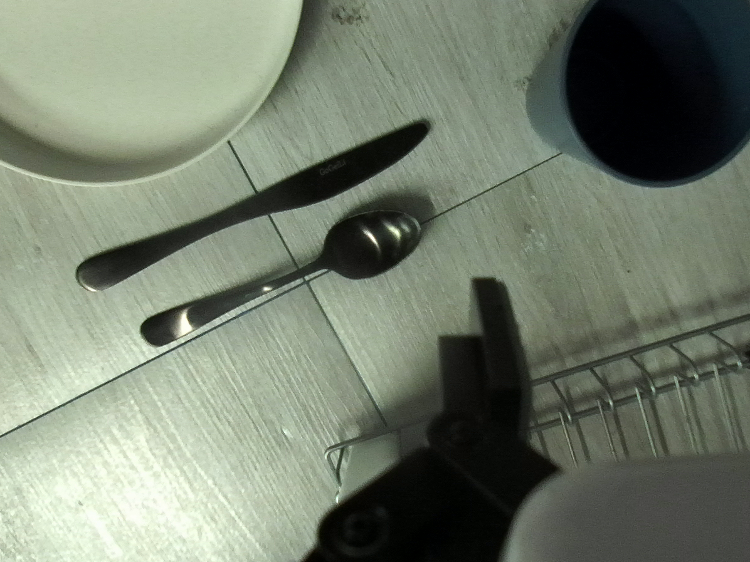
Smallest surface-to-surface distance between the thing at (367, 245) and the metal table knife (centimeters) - 1.8 centimetres
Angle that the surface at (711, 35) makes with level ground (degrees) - 87 deg
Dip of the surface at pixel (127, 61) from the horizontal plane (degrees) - 0 deg
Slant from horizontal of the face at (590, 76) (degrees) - 5 deg
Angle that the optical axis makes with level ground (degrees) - 79 deg
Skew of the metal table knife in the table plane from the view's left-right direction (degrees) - 23 deg
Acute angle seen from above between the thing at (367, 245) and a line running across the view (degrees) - 19 deg
